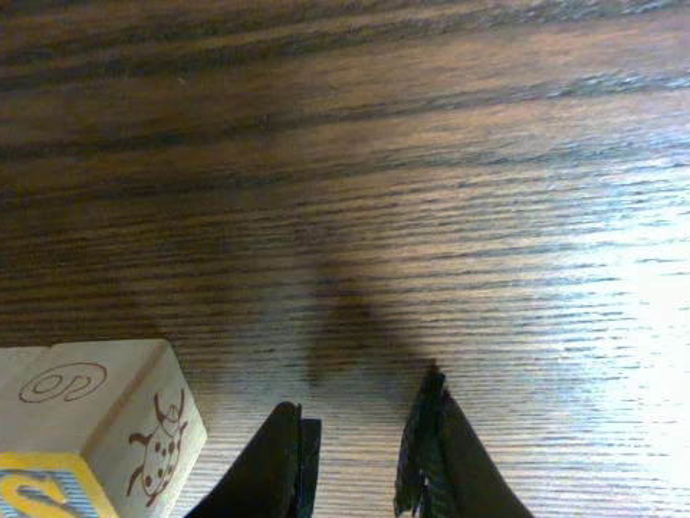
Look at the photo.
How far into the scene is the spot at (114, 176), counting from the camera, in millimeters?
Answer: Looks like 83 millimeters.
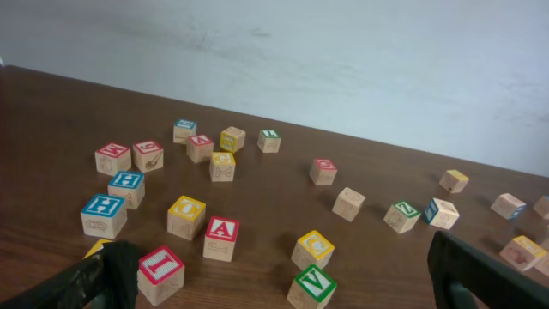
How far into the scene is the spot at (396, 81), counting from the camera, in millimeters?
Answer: Looks like 581 millimeters.
